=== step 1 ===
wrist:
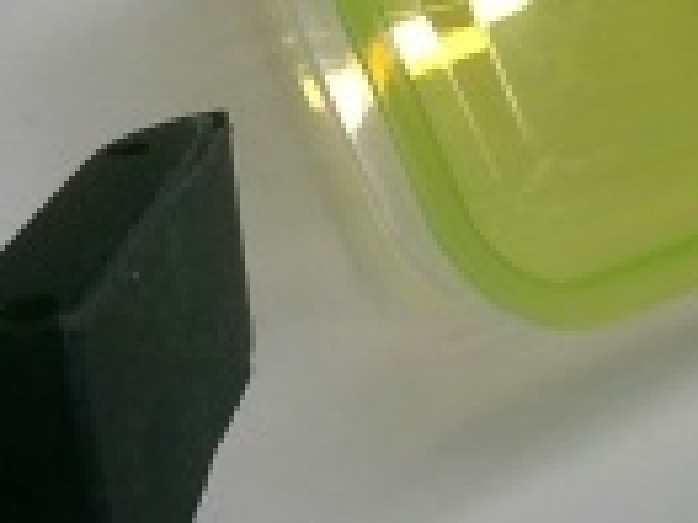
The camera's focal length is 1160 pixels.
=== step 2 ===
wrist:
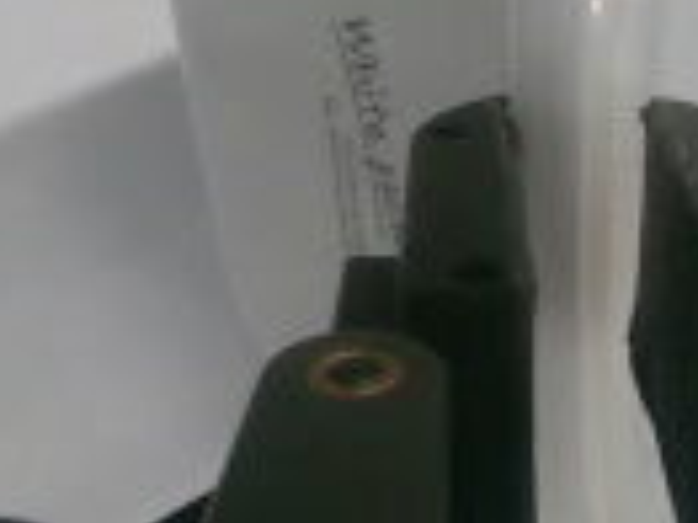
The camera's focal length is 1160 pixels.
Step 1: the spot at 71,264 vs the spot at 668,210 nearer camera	The spot at 71,264
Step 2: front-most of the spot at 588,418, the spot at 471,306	The spot at 471,306
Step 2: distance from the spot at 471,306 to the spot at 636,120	4.3 cm
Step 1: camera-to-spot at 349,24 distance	16.7 cm
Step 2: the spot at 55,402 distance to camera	17.8 cm
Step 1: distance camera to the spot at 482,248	16.6 cm
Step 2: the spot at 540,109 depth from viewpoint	11.0 cm
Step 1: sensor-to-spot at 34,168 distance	19.4 cm
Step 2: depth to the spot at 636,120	11.3 cm
